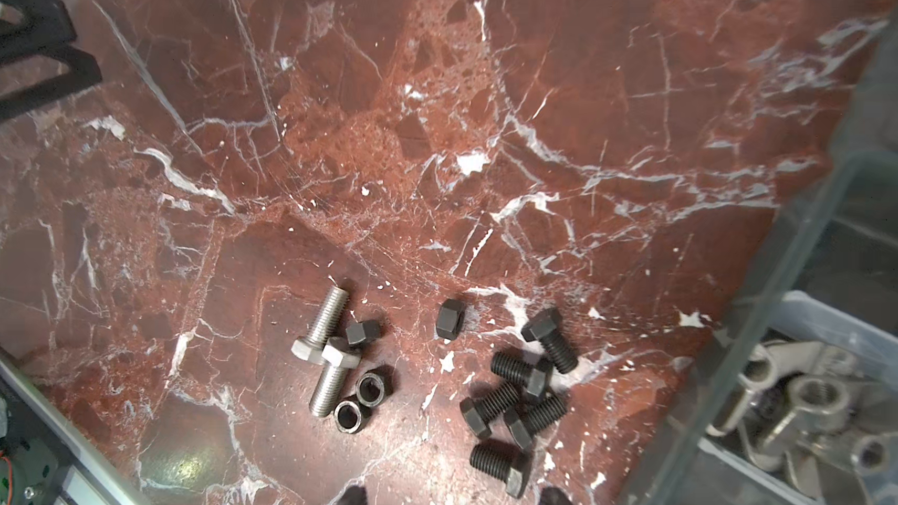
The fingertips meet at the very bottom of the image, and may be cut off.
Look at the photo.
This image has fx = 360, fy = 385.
lateral and vertical fingertip move to the dark grey plastic organiser box at 855,279 = Right by 20 cm, then up by 2 cm.
forward TCP travel left to the dark grey plastic organiser box at 855,279 = 10 cm.
the silver nut at 337,354 separation from fingertips = 15 cm.
